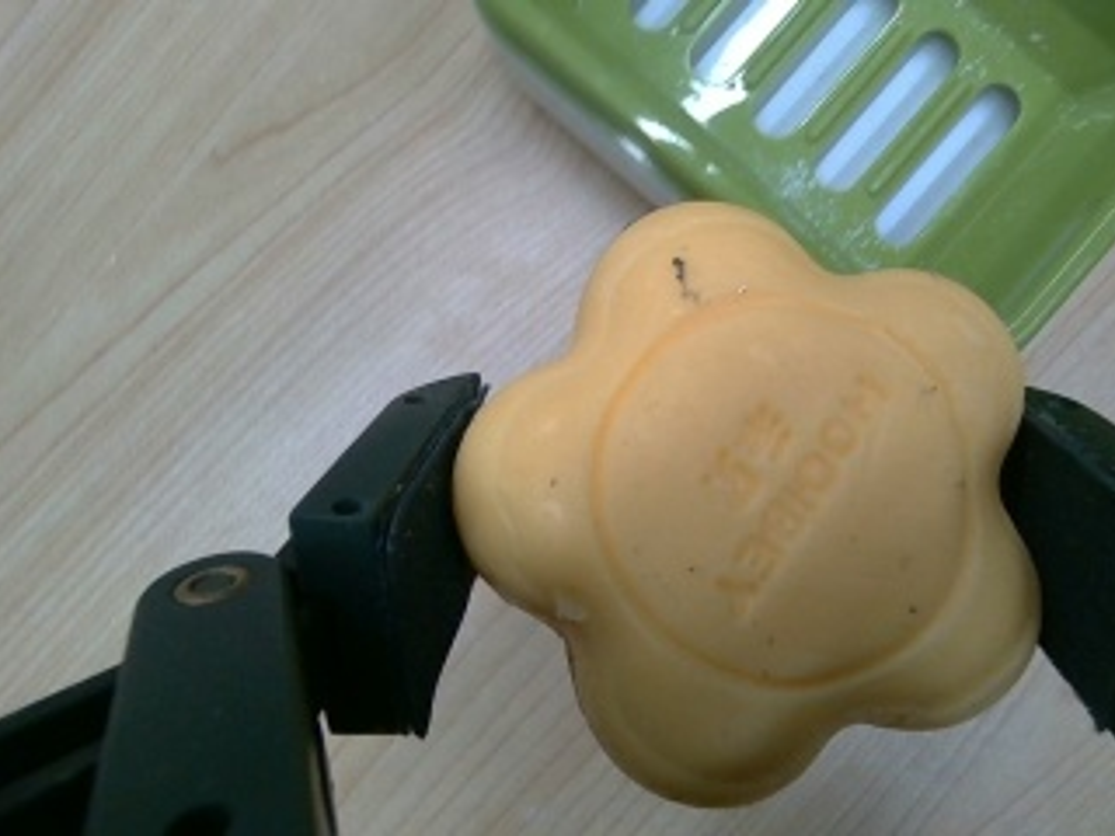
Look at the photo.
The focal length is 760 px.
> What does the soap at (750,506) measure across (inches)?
I'd say 2.2 inches.
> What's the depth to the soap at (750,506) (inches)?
Close to 2.6 inches.
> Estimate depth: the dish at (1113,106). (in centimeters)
Around 15.0 centimeters.
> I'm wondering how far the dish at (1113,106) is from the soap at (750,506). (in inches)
Around 5.4 inches.
